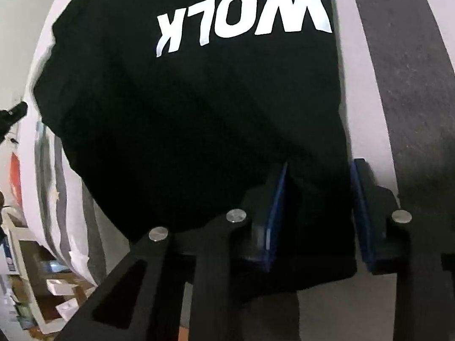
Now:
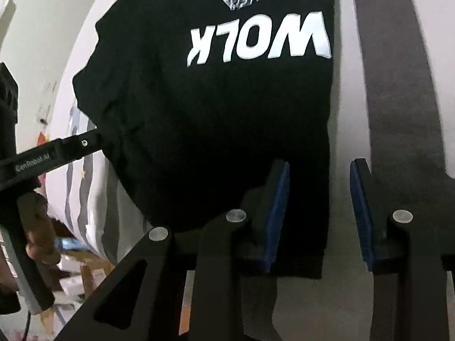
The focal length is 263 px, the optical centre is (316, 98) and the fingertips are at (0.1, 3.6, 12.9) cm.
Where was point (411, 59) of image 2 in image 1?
[419, 30]
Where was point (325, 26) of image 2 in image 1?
out of view
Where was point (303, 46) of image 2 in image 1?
[298, 20]
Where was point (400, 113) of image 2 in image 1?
[416, 89]
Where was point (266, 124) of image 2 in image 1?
[259, 115]
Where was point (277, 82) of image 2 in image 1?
[270, 62]
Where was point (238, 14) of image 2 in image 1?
out of view
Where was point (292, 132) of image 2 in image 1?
[293, 121]
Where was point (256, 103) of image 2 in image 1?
[244, 92]
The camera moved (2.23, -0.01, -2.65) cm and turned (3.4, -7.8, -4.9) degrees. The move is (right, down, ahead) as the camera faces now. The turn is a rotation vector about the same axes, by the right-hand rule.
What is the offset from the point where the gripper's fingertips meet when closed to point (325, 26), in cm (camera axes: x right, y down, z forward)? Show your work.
Match in image 1: out of view, so can't triangulate
Estimated depth ≈ 18.8 cm
Right of the camera ≈ 0.6 cm
Down from the camera ≈ -5.3 cm
Offset = (right, down, depth) - fingertips = (0.6, -5.3, 18.8) - (0.1, 3.6, 12.9) = (0.5, -8.9, 5.9) cm
Between the fingers? no
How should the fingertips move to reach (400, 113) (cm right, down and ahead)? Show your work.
Match in image 1: (416, 89)
Lens distortion: small
Corrected for the turn = (416, 89) rotated by (-3.4, 7.8, 4.9) degrees = (459, 115)
Disparity in x = 459 - 400 = 59 px
Pixels from centre = 459 - 316 = 143 px
Depth = (focal length × move right - pixels from centre × move ahead) / disparity = (263 × 2.23 - 143 × (-2.65)) / 59 = (586.49 - (-378.95)) / 59 = 965.44 / 59 = 16.4 cm
Right of the camera ≈ 5.4 cm
Down from the camera ≈ 1.0 cm
Offset = (right, down, depth) - fingertips = (5.4, 1.0, 16.4) - (0.1, 3.6, 12.9) = (5.3, -2.6, 3.5) cm
Between the fingers? no
